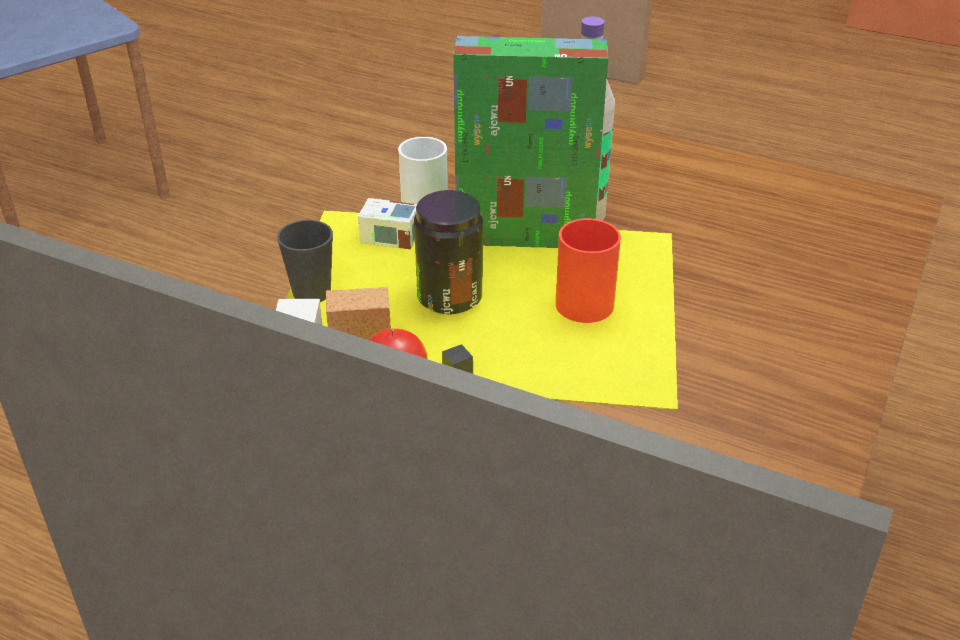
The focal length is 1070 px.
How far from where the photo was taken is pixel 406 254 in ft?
4.993

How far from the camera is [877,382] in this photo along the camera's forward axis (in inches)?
51.57

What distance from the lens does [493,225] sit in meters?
1.516

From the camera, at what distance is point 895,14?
3.547m

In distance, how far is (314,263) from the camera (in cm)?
138.3

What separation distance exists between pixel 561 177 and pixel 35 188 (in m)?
1.870

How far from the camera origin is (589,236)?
4.610 ft

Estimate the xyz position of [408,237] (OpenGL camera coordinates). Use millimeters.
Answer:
(-101, 117, -1518)

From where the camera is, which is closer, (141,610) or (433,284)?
(141,610)

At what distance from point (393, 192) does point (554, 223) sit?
1350 millimetres

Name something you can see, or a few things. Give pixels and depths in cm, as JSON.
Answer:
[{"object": "box", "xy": [529, 133], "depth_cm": 142.3}, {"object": "cube", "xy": [458, 358], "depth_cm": 129.9}]

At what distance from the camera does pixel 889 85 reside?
329.5 centimetres

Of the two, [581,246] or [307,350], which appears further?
[581,246]

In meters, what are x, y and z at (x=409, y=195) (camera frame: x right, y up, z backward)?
(-0.104, 0.183, -1.581)

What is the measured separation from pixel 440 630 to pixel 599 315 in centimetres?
59.9

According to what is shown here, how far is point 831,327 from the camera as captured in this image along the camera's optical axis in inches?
54.90

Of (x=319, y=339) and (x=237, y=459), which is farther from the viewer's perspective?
(x=237, y=459)

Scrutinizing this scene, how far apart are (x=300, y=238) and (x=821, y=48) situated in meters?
2.601
